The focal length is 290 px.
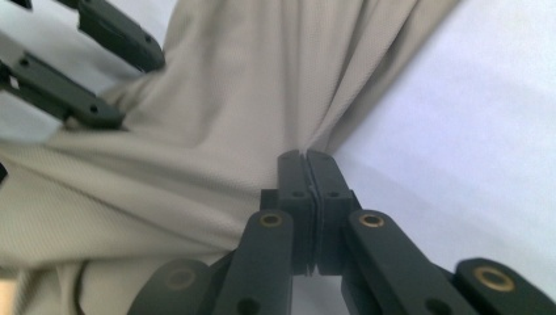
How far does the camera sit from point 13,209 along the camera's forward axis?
0.113 meters

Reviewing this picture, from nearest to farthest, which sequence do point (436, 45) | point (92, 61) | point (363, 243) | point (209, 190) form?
point (363, 243) < point (209, 190) < point (436, 45) < point (92, 61)

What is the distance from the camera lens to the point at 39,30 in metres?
0.187

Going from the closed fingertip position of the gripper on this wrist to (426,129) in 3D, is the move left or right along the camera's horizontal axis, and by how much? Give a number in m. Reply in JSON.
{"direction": "right", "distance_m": 0.057}

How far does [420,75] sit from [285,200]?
0.292ft

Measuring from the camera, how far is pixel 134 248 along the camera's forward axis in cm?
10.1

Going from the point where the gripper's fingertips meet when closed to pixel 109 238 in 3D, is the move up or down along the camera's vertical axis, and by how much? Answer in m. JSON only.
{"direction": "down", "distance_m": 0.022}

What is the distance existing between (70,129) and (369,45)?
138mm

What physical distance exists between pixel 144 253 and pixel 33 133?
113 millimetres

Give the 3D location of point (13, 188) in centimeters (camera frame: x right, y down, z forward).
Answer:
(-11.3, 1.3, 12.1)

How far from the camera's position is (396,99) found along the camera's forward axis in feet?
0.380

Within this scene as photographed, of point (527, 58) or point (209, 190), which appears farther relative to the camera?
point (527, 58)

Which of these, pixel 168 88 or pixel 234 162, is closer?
pixel 234 162

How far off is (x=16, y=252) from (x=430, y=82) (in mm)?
177

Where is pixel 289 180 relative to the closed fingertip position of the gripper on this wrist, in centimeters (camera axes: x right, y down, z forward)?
(-0.5, 0.0, -3.0)

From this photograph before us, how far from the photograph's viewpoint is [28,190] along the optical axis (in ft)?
0.382

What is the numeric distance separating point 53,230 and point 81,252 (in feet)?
0.047

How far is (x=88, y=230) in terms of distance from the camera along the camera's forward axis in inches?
4.00

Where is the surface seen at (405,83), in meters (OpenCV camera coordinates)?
(0.054, -0.031, 0.119)

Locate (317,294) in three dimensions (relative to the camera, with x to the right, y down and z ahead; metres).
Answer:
(0.015, 0.052, 0.107)

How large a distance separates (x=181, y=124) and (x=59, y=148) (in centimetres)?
5.3

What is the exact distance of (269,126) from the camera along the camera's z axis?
0.371 feet

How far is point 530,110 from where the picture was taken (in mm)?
123

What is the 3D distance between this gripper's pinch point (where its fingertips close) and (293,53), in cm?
5.6

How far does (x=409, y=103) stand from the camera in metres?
0.119

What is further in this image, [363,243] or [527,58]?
[527,58]

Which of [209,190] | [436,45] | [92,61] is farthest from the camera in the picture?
[92,61]
